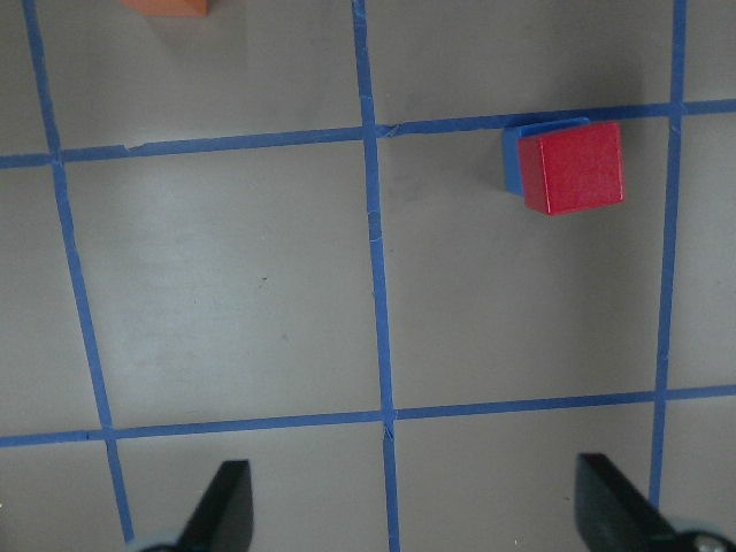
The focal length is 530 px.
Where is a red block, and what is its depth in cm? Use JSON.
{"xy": [570, 166], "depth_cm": 32.5}
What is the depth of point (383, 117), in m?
0.41
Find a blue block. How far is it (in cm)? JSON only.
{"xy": [510, 140], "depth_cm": 39.2}
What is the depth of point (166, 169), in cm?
41.8
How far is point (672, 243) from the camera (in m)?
0.43
